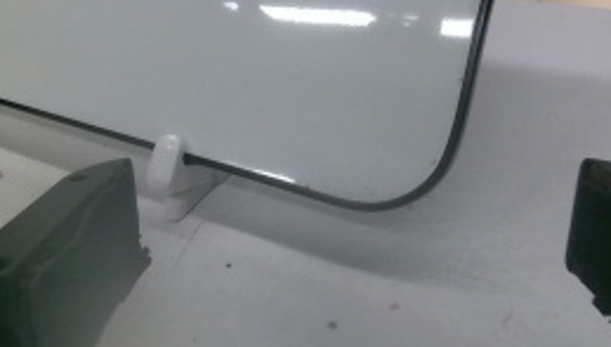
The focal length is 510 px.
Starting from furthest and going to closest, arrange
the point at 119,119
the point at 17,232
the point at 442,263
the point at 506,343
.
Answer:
the point at 119,119, the point at 442,263, the point at 506,343, the point at 17,232

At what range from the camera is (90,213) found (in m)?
0.078

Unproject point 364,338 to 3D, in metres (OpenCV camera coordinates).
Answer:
(0.019, 0.053, 0.167)

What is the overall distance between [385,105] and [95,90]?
0.128 meters

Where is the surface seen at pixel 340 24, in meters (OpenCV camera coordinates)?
(0.013, -0.053, 0.179)

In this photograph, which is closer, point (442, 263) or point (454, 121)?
point (454, 121)

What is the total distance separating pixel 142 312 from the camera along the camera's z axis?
0.590ft

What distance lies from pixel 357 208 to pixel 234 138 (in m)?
0.054

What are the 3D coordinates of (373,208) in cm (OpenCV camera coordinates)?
(2.3, 1.2, 17.4)

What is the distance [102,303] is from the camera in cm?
8.3

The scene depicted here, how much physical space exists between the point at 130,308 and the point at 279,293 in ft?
0.171

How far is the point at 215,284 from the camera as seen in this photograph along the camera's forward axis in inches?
7.36

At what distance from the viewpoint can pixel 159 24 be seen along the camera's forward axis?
0.208 meters

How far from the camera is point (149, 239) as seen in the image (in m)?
0.206

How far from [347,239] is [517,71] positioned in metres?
0.156

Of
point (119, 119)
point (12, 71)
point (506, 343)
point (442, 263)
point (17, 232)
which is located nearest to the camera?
point (17, 232)

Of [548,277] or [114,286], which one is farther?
[548,277]

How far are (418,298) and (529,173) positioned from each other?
84 millimetres

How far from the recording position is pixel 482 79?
281mm

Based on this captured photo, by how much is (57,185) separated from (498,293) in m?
0.146

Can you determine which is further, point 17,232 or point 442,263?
point 442,263

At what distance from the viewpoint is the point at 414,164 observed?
0.169 metres

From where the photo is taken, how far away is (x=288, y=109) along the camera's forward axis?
0.185 meters
